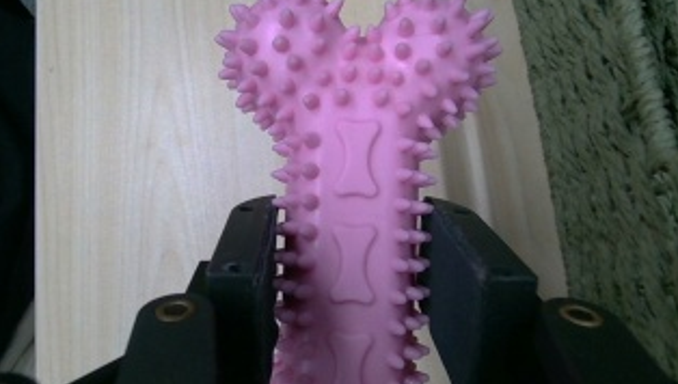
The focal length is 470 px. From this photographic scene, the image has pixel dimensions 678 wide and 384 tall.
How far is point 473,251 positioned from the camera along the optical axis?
0.073m

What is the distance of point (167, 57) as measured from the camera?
0.233 m

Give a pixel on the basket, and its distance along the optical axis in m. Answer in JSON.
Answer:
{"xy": [642, 156], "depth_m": 0.144}

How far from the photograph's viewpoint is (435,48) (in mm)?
82

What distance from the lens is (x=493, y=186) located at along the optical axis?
0.210m

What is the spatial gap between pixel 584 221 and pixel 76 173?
226mm

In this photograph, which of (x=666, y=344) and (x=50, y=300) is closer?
(x=666, y=344)

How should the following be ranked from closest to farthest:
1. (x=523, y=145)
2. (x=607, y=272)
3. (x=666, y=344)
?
(x=666, y=344) → (x=607, y=272) → (x=523, y=145)

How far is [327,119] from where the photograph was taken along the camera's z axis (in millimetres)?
82

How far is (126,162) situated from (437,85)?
0.187 m

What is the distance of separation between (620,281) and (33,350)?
32.3 centimetres

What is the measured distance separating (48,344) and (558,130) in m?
0.244

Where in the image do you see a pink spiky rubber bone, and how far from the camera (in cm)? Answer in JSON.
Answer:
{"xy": [357, 188], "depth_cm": 8.0}

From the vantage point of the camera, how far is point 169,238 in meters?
0.215

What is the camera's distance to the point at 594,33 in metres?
0.165

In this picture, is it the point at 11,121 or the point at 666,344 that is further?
the point at 11,121

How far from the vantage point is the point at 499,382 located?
0.237 ft

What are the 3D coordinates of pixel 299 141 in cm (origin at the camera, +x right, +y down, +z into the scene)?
(-0.7, -0.9, 8.2)

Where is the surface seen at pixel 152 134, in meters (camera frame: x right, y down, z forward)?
(-0.092, -0.028, 0.226)
